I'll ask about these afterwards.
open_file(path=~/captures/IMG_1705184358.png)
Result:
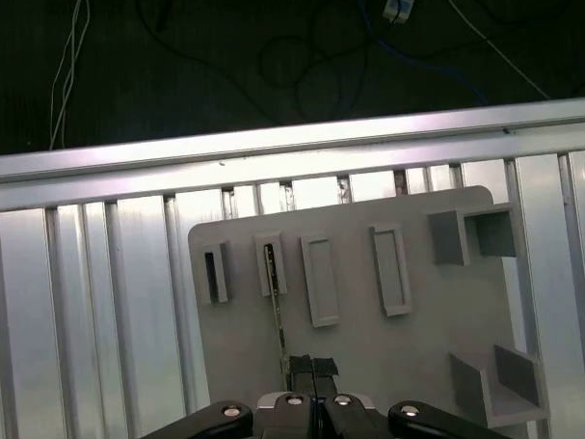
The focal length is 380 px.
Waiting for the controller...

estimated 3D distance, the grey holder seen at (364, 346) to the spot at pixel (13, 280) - 24 centimetres
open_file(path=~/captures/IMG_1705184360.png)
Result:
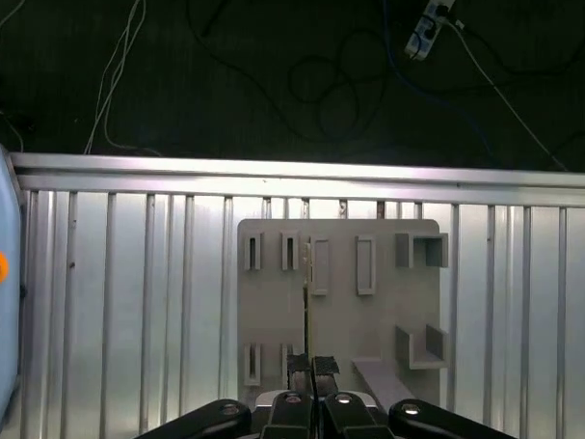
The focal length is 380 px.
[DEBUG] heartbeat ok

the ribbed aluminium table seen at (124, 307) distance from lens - 38 centimetres
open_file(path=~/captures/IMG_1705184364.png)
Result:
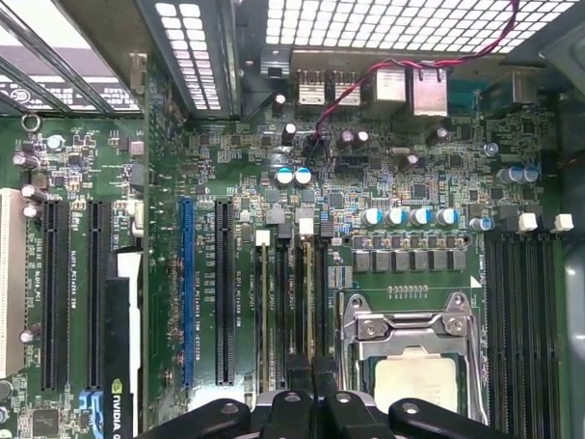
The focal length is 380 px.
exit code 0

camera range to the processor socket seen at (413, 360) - 19 centimetres
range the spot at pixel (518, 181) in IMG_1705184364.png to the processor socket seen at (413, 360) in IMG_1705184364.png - 11 centimetres
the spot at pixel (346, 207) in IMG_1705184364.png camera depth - 20 centimetres
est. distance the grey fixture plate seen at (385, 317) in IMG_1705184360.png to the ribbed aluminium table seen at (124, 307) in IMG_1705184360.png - 27 centimetres
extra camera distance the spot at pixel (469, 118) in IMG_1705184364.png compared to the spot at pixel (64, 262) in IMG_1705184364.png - 3 centimetres
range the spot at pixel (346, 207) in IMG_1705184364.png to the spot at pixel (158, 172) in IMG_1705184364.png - 10 centimetres
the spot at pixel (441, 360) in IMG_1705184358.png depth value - 25 centimetres
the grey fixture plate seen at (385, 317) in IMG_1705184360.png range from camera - 39 centimetres
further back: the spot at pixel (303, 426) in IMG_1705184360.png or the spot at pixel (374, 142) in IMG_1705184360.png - the spot at pixel (374, 142) in IMG_1705184360.png
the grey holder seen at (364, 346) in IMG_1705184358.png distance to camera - 25 centimetres
